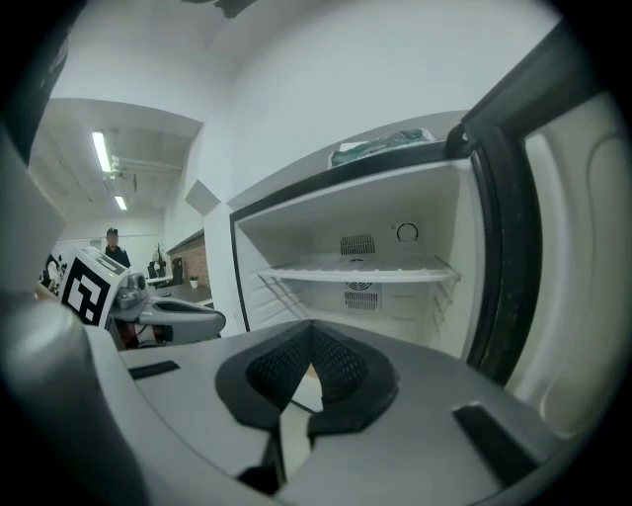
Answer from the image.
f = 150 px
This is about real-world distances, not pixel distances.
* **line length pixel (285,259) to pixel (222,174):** 85.2 cm.
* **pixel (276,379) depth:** 6.3 cm.
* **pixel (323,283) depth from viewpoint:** 43.8 cm.
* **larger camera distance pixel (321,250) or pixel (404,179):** Pixel (321,250).
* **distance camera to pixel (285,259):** 41.0 cm.
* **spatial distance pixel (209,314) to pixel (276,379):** 14.6 cm.
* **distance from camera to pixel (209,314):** 15.6 cm.
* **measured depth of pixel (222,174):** 82.9 cm.
